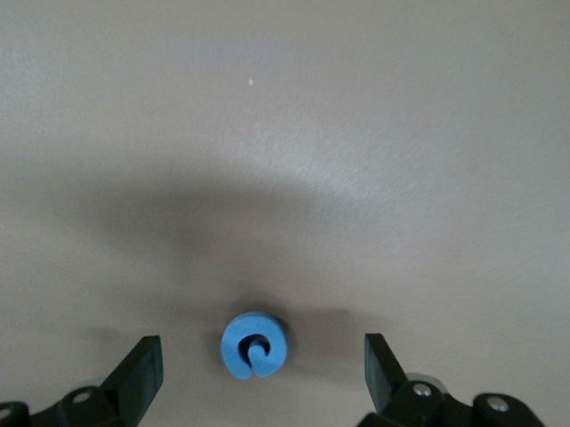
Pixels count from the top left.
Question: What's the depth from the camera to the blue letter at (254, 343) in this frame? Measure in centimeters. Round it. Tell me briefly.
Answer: It's roughly 16 centimeters from the lens.

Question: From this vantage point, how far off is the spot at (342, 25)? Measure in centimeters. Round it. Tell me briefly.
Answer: 16 centimeters from the camera.

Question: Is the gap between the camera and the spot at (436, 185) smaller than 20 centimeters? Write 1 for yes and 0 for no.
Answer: 1

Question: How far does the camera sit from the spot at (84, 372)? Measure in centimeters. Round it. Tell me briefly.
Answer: 16 centimeters, roughly.

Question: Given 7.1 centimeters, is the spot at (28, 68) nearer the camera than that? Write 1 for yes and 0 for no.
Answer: 0

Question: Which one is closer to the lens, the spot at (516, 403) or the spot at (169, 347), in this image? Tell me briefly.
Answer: I'd say the spot at (516, 403).

